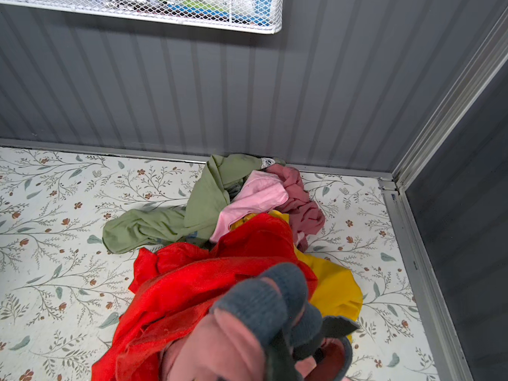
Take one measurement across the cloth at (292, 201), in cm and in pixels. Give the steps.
Actual span ≈ 18.9 cm
Edge pixels: (272, 165), (312, 234)
Span in the image = √((312 − 272)² + (234 − 165)²) = 80 px
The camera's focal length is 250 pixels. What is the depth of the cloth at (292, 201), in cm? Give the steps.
Distance = focal length × actual span / span in the image = 250 × 18.9 / 80 = 59.1 cm
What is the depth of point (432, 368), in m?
0.425
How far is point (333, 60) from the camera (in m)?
0.493
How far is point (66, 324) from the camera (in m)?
0.425
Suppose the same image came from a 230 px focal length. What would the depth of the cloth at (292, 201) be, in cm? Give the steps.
Distance = focal length × actual span / span in the image = 230 × 18.9 / 80 = 54.3 cm
